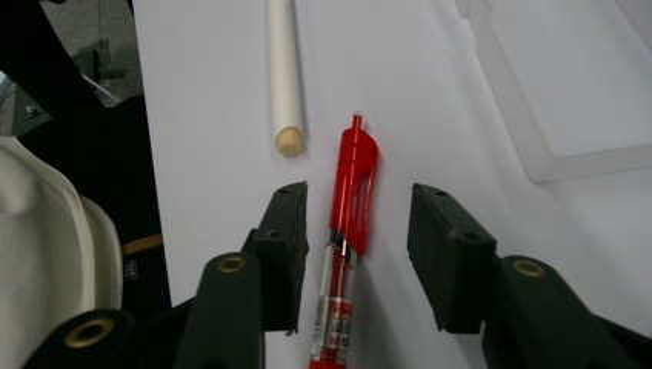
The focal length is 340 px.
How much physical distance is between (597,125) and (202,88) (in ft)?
0.595

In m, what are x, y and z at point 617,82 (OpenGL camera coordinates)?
(0.123, 0.043, -0.140)

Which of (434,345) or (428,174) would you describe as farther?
(428,174)

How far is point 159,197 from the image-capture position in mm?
151

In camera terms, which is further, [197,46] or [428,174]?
[197,46]

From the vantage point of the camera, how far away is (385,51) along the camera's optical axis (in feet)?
0.547

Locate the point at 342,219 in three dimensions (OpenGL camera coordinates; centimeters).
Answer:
(0.6, -1.3, -12.6)

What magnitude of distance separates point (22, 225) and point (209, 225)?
17.8 centimetres

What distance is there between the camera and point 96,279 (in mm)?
237

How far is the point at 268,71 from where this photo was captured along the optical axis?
0.173 m

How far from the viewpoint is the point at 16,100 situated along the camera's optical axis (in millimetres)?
1221

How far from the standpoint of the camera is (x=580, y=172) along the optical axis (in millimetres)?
126

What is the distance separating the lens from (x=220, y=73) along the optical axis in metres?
0.179

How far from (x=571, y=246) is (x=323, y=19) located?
6.20 inches

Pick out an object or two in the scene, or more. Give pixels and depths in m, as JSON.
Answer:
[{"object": "white stick", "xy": [283, 76], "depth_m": 0.156}, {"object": "pen", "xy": [348, 231], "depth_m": 0.124}]

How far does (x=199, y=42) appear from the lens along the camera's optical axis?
0.629 feet

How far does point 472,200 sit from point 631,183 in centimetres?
5.6

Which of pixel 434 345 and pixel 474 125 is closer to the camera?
pixel 434 345
